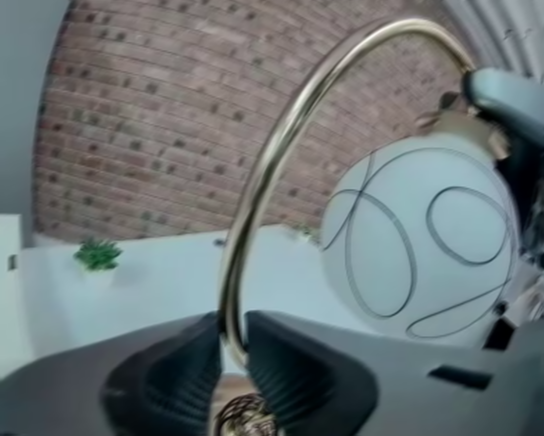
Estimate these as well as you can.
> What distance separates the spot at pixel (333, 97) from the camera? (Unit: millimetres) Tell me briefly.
I'd say 906 millimetres.
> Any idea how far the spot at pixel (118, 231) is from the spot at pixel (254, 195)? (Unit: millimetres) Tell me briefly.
Roughly 1029 millimetres in a straight line.
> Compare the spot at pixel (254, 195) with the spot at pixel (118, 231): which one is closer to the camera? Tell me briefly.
The spot at pixel (254, 195) is nearer.
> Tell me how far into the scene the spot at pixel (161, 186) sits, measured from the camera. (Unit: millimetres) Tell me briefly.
816 millimetres, roughly.
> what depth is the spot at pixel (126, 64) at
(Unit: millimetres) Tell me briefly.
Approximately 568 millimetres.
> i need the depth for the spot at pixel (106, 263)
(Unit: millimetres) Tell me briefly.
It's about 274 millimetres away.
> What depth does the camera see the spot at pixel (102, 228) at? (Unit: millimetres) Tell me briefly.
It's 790 millimetres away.
